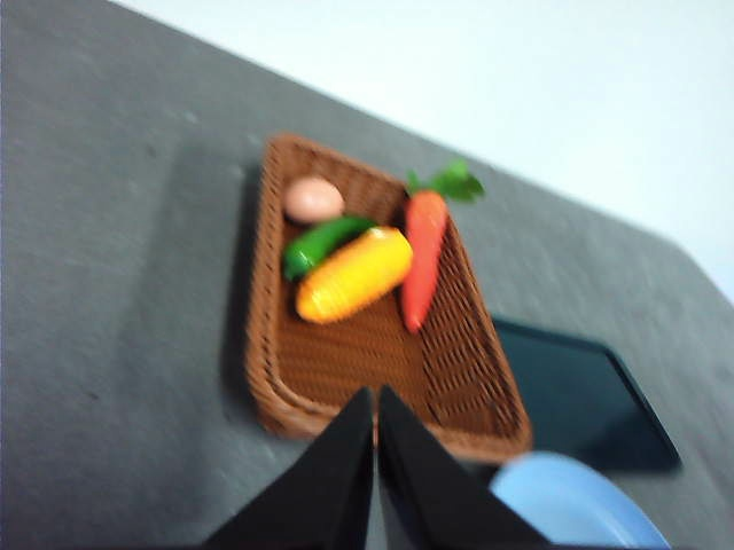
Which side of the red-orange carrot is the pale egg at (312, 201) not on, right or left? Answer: Right
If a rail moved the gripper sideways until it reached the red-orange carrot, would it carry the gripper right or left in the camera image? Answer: Right
